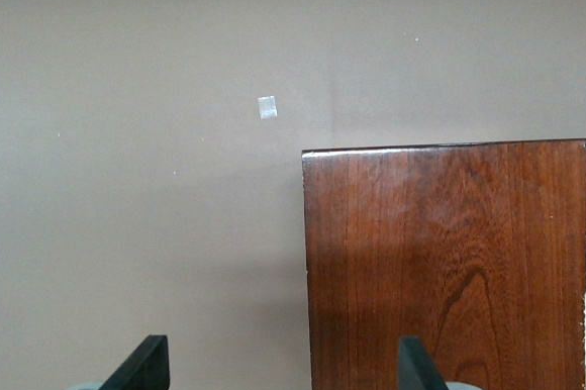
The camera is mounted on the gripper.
The approach depth from the fingertips to the small white scrap at (x=267, y=102) is about 16.2 inches.
To bring the tool in line with the small white scrap at (x=267, y=102), nudge it left.
The up/down move of the end effector in its own frame that lines it up with the small white scrap at (x=267, y=102) is 6.8 inches up.
